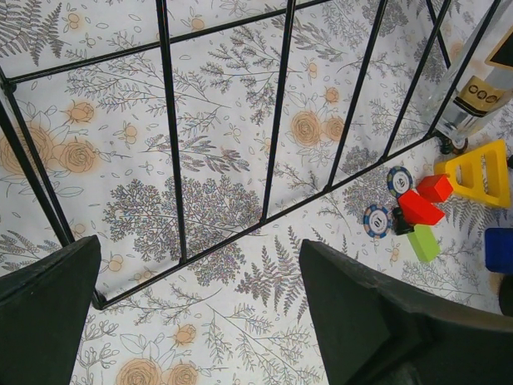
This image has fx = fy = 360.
If you faced the camera, which of your ears, left or right, would be nearer to the yellow triangle?
A: right
B: left
=> B
With y growing downward, would a filter keeping objects whose y is greater than the y of the yellow triangle keep the green block seen at (425, 245)?
A: yes
B: no
=> A
If the yellow triangle were slid sideways to the nearer side edge of the photo, which edge would it reach, right or left?
A: left
B: right
=> B
